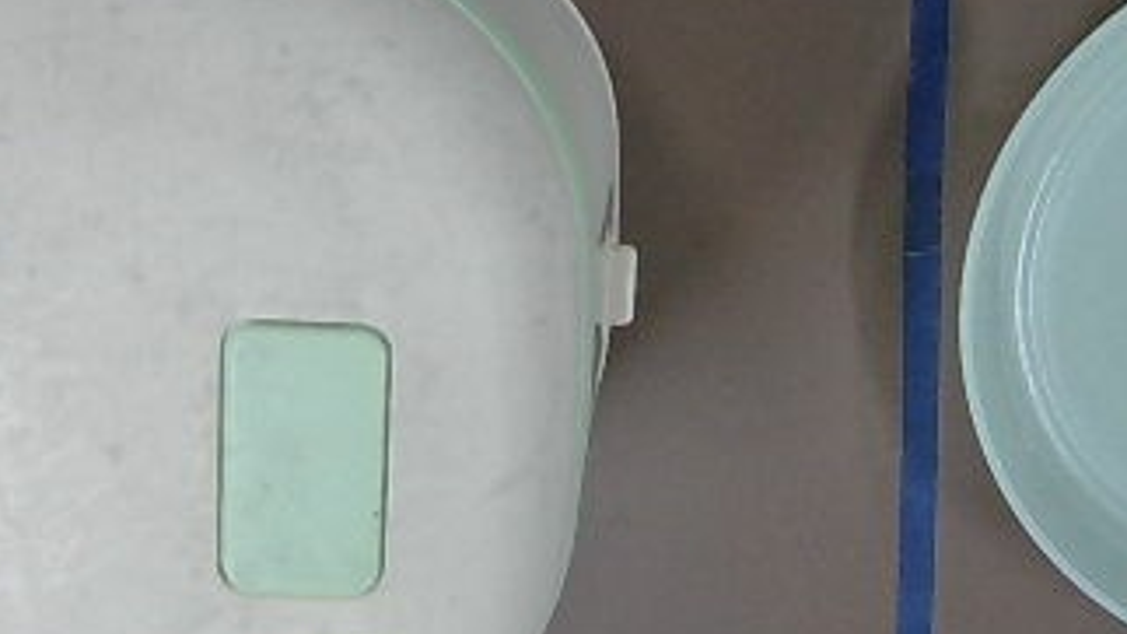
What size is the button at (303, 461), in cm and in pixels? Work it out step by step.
Actual size ~ 4.5 cm
Edge pixels: (301, 597), (307, 324)
Size in the image = sqrt((307 - 301)**2 + (597 - 324)**2) = 273 px
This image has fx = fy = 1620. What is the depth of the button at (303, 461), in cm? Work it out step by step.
Distance = focal length * actual size / size in the image = 1620 * 4.5 / 273 = 26.7 cm
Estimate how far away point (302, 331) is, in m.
0.252
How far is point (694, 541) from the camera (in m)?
0.453
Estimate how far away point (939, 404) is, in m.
0.447
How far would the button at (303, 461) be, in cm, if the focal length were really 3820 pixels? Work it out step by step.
Distance = focal length * actual size / size in the image = 3820 * 4.5 / 273 = 63.0 cm
